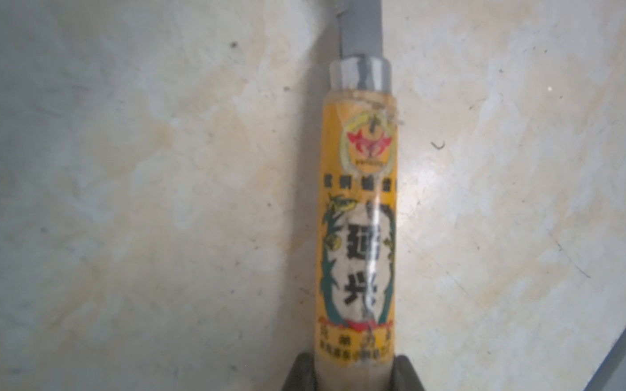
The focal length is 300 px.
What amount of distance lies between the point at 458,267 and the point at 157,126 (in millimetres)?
103

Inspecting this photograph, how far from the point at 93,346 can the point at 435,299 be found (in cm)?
10.1

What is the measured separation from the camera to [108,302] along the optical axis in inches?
3.13

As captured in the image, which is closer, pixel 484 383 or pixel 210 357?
pixel 210 357

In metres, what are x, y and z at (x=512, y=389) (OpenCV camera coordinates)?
(0.085, 0.077, 0.117)

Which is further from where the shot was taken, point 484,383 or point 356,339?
point 484,383

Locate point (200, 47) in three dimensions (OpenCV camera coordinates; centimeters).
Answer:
(-2.7, -3.4, 7.7)

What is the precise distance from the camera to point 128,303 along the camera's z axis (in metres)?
0.081

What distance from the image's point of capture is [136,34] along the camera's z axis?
7.3 cm

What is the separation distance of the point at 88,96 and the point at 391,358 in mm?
95

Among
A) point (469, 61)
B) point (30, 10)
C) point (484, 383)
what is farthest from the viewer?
point (484, 383)

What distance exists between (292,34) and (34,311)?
3.48 inches

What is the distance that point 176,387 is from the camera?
0.086m

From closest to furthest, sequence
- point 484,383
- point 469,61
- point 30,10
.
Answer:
point 30,10 → point 469,61 → point 484,383

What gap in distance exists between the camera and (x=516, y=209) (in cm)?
10.6

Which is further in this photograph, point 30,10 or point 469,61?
point 469,61

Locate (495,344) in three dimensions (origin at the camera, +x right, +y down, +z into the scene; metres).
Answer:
(0.074, 0.056, 0.112)

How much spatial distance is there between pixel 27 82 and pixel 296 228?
0.067 m

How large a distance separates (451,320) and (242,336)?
7.4 centimetres

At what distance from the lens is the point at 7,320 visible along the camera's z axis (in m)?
0.075

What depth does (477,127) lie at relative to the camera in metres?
0.097

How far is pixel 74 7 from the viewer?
70 millimetres

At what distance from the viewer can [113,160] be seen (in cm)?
7.6
